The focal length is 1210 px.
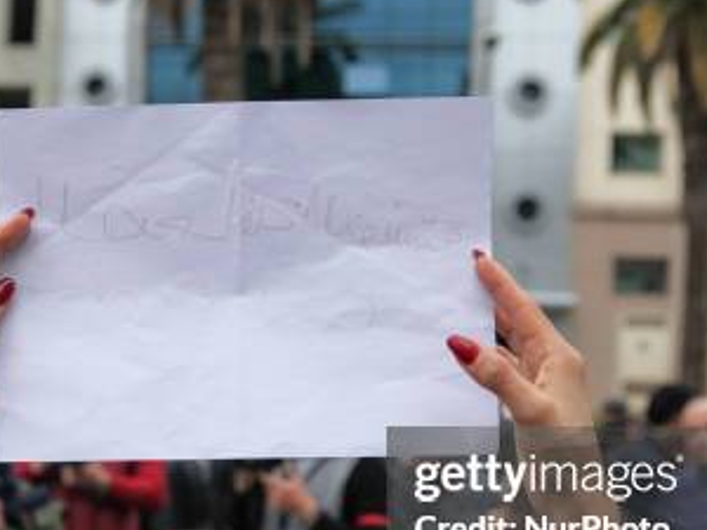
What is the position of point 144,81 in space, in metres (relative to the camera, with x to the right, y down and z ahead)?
(-5.84, -5.14, 33.73)

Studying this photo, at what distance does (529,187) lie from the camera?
3194 centimetres

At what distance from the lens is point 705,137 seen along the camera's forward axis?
70.9 feet

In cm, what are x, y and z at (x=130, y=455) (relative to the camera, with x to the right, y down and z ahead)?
(-31, 26, 164)

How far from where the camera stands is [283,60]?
3240 centimetres

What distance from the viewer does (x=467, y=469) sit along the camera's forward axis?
5.47 ft

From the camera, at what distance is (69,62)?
112ft

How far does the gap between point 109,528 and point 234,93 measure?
51.2 feet

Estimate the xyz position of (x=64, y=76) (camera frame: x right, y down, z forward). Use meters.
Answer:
(-8.19, -5.35, 34.02)

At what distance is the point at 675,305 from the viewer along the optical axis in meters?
31.6

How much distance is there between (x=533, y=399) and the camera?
1.50 metres

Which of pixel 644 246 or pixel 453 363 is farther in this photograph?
pixel 644 246

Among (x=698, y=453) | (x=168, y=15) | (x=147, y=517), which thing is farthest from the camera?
(x=168, y=15)

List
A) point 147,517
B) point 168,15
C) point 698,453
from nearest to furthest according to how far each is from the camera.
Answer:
point 698,453 < point 147,517 < point 168,15

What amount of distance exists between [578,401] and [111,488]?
417 cm

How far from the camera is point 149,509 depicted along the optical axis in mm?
5681

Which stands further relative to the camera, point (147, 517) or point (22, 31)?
point (22, 31)

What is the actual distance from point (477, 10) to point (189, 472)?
2835 centimetres

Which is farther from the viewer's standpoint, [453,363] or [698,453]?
[698,453]

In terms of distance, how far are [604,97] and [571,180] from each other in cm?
222

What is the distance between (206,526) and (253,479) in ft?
4.06

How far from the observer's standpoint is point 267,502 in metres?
4.99

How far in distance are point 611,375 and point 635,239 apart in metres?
3.64
